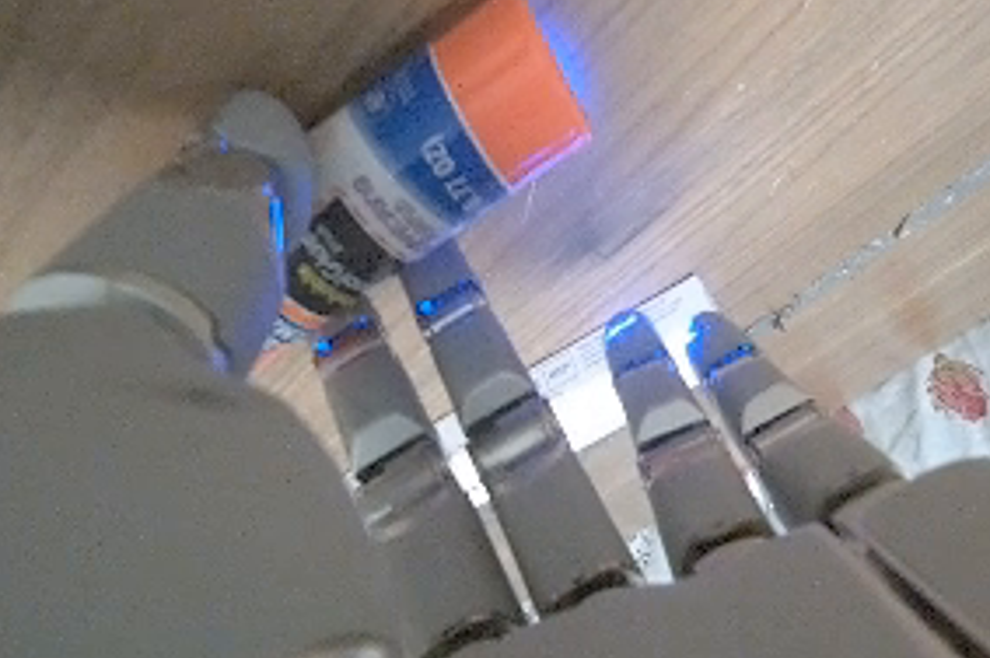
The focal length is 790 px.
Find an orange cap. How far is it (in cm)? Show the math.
Location: (515, 106)
Endpoints: (458, 110), (558, 60)
Span in pixels = √((558 - 458)² + (110 - 60)²) = 112 px
Actual span ≈ 1.8 cm
Distance = focal length × actual span / span in pixels = 790 × 1.8 / 112 = 12.7 cm
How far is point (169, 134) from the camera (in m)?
0.129
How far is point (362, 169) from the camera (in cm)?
13.1
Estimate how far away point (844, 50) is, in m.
0.192
